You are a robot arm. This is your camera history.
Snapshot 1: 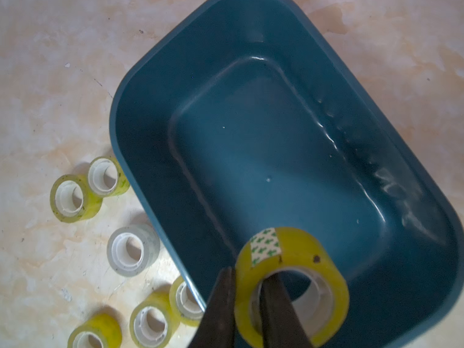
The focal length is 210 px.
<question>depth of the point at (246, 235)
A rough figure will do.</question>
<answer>~0.20 metres</answer>
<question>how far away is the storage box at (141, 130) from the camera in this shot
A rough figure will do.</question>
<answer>~0.18 metres</answer>
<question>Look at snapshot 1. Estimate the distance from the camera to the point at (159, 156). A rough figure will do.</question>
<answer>~0.19 metres</answer>
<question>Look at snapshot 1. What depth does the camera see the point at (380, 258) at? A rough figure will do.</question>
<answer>~0.18 metres</answer>
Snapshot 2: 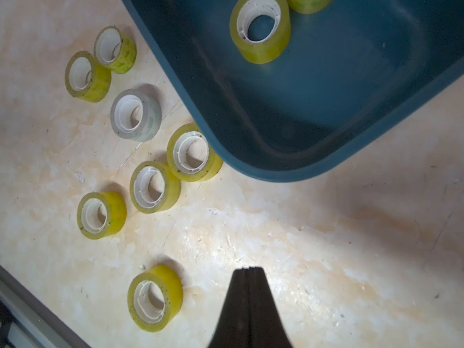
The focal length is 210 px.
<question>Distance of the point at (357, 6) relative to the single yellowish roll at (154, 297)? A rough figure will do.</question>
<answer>~0.30 metres</answer>
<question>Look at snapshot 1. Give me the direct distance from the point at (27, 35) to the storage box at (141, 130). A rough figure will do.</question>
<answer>~0.23 metres</answer>
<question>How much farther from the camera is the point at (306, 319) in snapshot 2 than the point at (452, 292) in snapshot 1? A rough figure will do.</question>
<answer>0.04 metres</answer>
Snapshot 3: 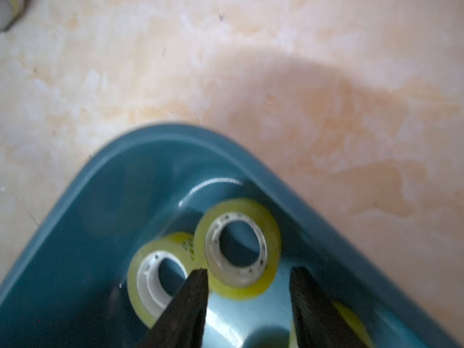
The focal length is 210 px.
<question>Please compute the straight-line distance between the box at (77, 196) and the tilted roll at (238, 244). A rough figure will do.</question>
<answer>~0.08 metres</answer>
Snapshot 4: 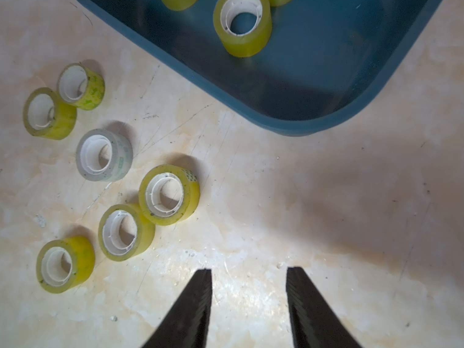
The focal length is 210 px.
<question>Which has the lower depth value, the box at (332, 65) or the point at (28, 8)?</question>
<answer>the box at (332, 65)</answer>
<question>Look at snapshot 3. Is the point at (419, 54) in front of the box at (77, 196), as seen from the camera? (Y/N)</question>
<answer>N</answer>
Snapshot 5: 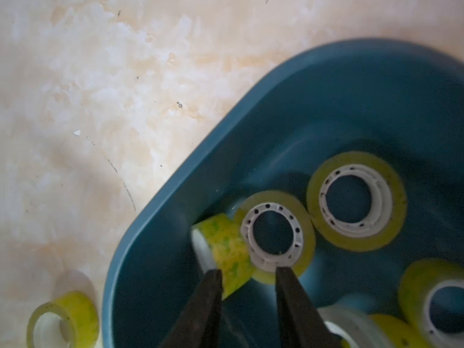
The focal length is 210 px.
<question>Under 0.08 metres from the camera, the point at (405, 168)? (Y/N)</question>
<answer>N</answer>
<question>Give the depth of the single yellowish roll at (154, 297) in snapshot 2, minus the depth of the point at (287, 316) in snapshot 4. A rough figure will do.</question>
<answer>0.05 metres</answer>
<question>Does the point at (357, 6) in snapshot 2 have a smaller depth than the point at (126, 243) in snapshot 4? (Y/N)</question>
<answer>Y</answer>
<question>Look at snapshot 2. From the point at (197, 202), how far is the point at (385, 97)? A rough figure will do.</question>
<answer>~0.17 metres</answer>
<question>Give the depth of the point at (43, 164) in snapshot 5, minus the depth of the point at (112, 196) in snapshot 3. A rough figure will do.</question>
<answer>0.10 metres</answer>
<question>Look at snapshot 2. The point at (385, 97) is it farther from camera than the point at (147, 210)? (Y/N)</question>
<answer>N</answer>
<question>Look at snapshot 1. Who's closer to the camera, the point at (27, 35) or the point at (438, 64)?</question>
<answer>the point at (438, 64)</answer>
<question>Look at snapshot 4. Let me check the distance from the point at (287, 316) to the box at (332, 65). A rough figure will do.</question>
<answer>~0.19 metres</answer>
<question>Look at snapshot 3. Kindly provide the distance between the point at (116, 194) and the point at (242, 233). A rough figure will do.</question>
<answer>~0.07 metres</answer>
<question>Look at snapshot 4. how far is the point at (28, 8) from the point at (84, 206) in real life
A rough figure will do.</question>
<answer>~0.25 metres</answer>
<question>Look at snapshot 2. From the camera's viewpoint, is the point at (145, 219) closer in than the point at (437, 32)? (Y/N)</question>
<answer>N</answer>
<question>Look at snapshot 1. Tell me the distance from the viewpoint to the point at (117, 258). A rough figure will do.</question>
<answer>~0.22 metres</answer>
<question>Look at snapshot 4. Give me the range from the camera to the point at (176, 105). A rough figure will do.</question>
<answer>~0.20 metres</answer>
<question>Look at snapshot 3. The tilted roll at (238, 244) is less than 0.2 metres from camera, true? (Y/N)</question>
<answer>Y</answer>
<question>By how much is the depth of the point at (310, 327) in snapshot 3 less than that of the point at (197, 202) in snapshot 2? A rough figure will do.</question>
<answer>0.13 metres</answer>
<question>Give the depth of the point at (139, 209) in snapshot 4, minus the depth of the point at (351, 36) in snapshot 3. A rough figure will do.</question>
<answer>0.07 metres</answer>
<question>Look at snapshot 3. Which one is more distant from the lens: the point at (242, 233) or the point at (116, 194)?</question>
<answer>the point at (242, 233)</answer>
